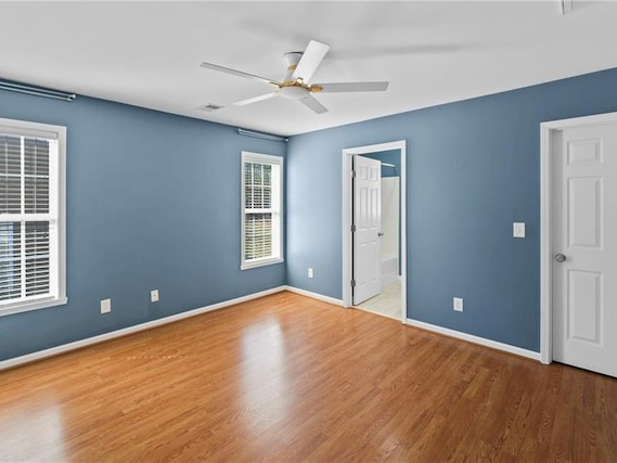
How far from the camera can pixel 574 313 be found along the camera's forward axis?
10.0 ft

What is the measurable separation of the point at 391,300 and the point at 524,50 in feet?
11.1

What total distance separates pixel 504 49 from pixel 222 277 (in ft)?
12.6

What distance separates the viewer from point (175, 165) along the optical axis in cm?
405

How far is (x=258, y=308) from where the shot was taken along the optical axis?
15.1 feet

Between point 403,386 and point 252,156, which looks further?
point 252,156

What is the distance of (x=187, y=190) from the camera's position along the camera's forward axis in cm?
418

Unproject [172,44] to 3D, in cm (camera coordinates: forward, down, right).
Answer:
(229, -126, -92)

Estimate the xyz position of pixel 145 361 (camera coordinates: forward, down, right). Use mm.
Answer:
(3062, 1176, -1474)

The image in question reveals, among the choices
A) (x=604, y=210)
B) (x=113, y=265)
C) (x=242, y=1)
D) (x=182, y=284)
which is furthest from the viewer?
(x=182, y=284)

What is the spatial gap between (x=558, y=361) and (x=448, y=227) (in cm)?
152

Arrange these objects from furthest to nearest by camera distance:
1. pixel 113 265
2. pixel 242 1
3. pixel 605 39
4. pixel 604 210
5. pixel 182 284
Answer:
pixel 182 284 → pixel 113 265 → pixel 604 210 → pixel 605 39 → pixel 242 1

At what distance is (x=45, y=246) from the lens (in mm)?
3111

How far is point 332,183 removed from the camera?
4.80m

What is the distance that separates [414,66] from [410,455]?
2660 millimetres

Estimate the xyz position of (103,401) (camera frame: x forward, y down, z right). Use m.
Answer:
(2.42, 1.22, -1.47)

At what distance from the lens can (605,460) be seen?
6.43ft

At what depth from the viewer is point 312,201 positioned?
5075 mm

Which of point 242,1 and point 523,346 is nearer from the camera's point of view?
point 242,1

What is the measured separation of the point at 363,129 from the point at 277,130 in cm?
127

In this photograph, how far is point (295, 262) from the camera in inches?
211

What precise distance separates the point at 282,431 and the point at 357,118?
349 centimetres

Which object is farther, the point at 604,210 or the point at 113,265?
the point at 113,265
